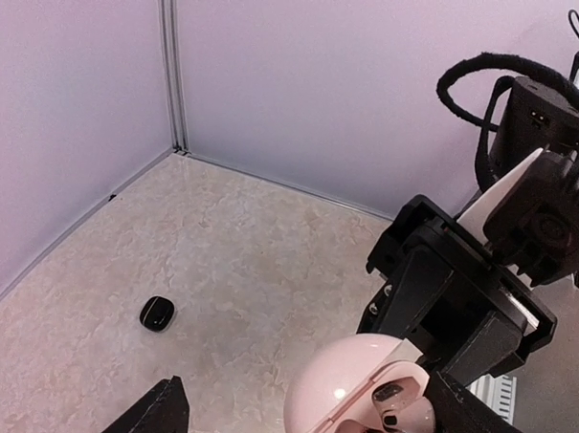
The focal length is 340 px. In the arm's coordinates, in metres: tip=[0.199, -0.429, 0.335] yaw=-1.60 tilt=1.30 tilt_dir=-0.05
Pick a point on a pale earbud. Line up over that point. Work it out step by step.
Pale earbud: at (398, 405)
Where the gripper would land: (303, 396)
Error right in the image ≈ 0.032 m
Error up in the image ≈ -0.002 m
Image right, in the arm's axes = (cos(yaw), sin(yaw)) = (cos(-1.60), sin(-1.60)) = (-0.029, -1.000)
Image up, in the arm's axes = (-sin(yaw), cos(yaw)) = (1.000, -0.029)
Move = error right × image right + error up × image up = 0.032 × (-0.029, -1.000) + (-0.002) × (1.000, -0.029) = (-0.003, -0.032) m
Goal = tip + move = (0.199, -0.429) + (-0.003, -0.032) = (0.196, -0.461) m
Length of the move = √((-0.003)² + (-0.032)²) = 0.032 m
Already lined up (within 0.02 m)? 0.032 ≥ 0.02, so no
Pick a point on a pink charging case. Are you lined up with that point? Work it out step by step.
Pink charging case: at (339, 390)
Where the gripper would land: (303, 396)
Error right in the image ≈ 0.009 m
Error up in the image ≈ -0.002 m
Image right, in the arm's axes = (cos(yaw), sin(yaw)) = (cos(-1.60), sin(-1.60)) = (-0.029, -1.000)
Image up, in the arm's axes = (-sin(yaw), cos(yaw)) = (1.000, -0.029)
Move = error right × image right + error up × image up = 0.009 × (-0.029, -1.000) + (-0.002) × (1.000, -0.029) = (-0.002, -0.009) m
Goal = tip + move = (0.199, -0.429) + (-0.002, -0.009) = (0.197, -0.438) m
Length of the move = √((-0.002)² + (-0.009)²) = 0.009 m
Lined up (within 0.02 m)? 0.009 < 0.02, so yes
